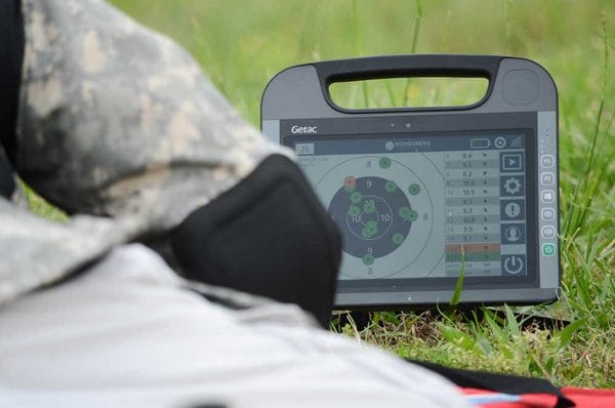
What's the spatial distance between the rugged tablet near 432,178 and the tablet carrying handle near 407,71? A rough figure will do. Around 0.1 m
camera to the rugged tablet distance pls
A rough figure will do. Around 1.6 m
Based on this photo, what's the distance between the digital target display near 422,203 and pixel 217,334? A rough figure will do. Around 0.6 m
How far is the tablet carrying handle from me, looking through this camera? A rough figure will do. Around 1.7 m
Is pixel 377,216 more remote from the camera than pixel 217,334? Answer yes or no. Yes
In this picture, how far from the camera is the digital target display? A rough figure will do. Around 1.6 m
Pixel 415,338 is how far from the camera? A rough figure will do. Around 1.6 m
